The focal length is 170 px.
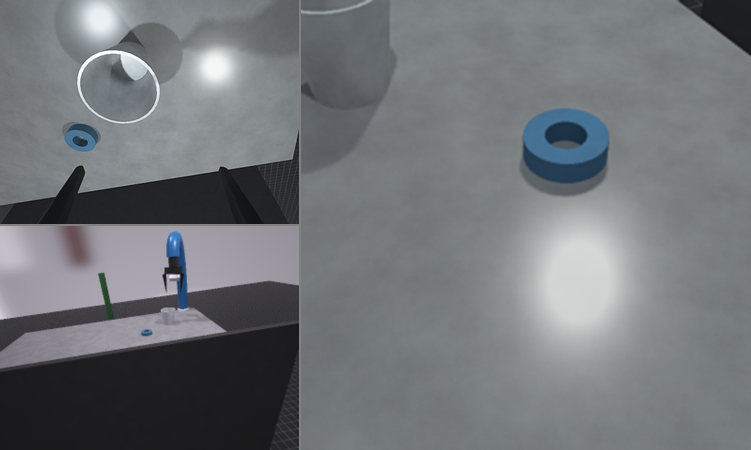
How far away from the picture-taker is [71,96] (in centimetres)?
30.6

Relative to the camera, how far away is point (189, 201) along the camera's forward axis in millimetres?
672

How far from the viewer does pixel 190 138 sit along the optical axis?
356 mm

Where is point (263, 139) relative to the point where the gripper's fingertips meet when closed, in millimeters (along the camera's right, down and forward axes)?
(236, 22, 246)

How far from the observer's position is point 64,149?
0.396m

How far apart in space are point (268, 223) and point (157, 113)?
559 mm

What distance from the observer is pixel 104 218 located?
0.740 m

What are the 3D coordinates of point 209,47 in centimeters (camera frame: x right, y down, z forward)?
(8.8, -9.5, 24.5)

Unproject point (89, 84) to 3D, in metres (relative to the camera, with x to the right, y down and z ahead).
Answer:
(-0.074, -0.034, 0.204)

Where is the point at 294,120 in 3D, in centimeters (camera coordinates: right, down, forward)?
(27.4, 1.5, 31.5)

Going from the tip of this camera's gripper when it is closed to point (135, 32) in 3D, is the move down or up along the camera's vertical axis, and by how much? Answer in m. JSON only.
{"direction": "up", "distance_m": 0.148}

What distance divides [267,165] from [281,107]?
1.668 metres

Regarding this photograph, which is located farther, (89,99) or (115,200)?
(115,200)

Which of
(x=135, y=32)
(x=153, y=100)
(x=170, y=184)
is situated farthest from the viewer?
(x=170, y=184)

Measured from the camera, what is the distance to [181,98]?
0.298m

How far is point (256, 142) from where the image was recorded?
0.354 metres

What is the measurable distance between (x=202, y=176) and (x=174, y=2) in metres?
0.705

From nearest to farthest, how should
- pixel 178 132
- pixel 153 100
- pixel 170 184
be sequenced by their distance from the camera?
1. pixel 153 100
2. pixel 178 132
3. pixel 170 184

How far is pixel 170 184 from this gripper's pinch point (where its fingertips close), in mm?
729

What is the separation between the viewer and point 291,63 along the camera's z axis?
0.831ft

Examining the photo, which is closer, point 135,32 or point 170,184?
point 135,32

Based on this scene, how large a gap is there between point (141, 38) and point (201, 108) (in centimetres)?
16.2

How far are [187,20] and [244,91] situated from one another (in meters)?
0.154

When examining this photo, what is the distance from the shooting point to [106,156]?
1.325 ft

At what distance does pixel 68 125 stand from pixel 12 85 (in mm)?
118

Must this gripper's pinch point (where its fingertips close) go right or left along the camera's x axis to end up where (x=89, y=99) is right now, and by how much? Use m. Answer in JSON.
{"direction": "left", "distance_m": 0.074}
